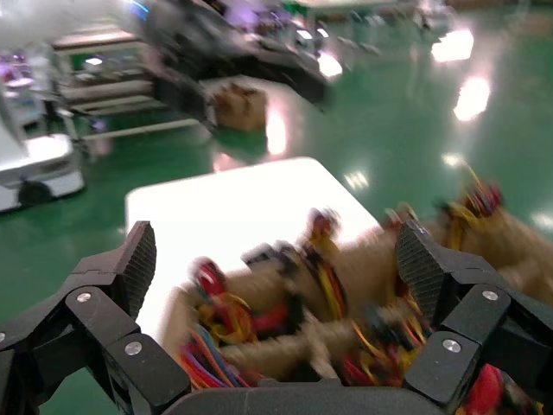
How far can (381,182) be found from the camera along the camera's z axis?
7.639ft

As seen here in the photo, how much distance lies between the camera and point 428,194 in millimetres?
2224

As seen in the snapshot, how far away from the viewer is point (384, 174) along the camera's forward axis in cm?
241.7

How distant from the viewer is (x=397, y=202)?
2151 mm

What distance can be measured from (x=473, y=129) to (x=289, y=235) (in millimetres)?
2588

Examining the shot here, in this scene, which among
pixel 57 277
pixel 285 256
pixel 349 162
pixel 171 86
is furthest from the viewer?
pixel 349 162

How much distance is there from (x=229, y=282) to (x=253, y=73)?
0.663 ft

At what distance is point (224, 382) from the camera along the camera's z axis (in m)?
0.28

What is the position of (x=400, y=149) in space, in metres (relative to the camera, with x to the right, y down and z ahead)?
(0.857, -0.406, 2.692)

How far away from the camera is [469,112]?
10.339 ft

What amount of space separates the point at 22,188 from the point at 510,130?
3.25 metres

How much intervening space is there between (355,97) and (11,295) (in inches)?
122.28

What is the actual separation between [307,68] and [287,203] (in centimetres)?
66.7

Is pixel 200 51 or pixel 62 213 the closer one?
pixel 200 51

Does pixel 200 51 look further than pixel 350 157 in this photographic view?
No

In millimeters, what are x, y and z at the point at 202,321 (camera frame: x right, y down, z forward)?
(-72, 110, 358)

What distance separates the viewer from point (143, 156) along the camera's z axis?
2649 mm

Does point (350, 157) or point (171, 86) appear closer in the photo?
point (171, 86)

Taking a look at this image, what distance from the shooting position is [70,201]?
211.1 centimetres

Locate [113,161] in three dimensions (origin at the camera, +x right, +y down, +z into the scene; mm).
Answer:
(-1151, -327, 2584)

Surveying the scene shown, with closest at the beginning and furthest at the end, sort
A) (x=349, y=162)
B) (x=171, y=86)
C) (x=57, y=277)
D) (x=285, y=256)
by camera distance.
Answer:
(x=171, y=86) < (x=285, y=256) < (x=57, y=277) < (x=349, y=162)

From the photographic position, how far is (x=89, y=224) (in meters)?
1.93

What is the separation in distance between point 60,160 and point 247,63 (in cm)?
203.8
